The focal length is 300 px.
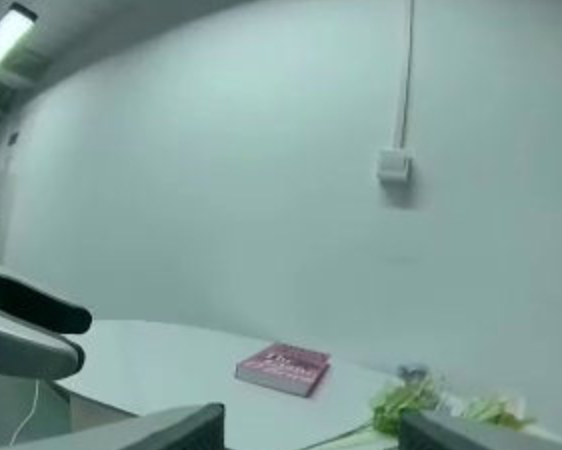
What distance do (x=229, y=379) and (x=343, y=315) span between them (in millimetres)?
384

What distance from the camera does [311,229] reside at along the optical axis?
90.7 centimetres

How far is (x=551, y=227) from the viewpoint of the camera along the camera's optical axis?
0.604m

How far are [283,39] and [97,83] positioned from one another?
1.421m

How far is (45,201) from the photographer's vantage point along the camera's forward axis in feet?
6.102

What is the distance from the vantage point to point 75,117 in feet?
6.114

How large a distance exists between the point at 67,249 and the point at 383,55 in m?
1.844

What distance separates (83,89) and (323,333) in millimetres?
2280

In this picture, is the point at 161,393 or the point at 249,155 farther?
the point at 249,155

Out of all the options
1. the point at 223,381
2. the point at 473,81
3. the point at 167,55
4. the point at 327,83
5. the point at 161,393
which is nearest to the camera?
the point at 161,393

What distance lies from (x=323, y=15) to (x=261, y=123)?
0.505 metres

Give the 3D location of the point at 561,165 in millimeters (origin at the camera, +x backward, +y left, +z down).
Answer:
(-616, -738, -185)

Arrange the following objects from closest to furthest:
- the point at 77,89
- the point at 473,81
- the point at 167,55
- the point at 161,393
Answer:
the point at 161,393, the point at 473,81, the point at 167,55, the point at 77,89

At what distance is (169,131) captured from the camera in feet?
4.296

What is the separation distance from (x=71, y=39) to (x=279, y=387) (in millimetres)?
3188

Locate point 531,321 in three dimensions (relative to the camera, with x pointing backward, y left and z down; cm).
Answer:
(-58.2, -62.5, 22.6)

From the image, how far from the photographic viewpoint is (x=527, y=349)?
22.47 inches

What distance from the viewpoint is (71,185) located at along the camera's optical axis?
1689 mm

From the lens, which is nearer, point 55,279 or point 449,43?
point 449,43

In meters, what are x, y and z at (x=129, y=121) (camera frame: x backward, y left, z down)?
(-1.492, 0.794, -0.554)

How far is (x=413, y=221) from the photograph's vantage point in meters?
0.776

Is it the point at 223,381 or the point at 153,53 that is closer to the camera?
the point at 223,381

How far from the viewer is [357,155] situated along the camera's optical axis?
0.888m
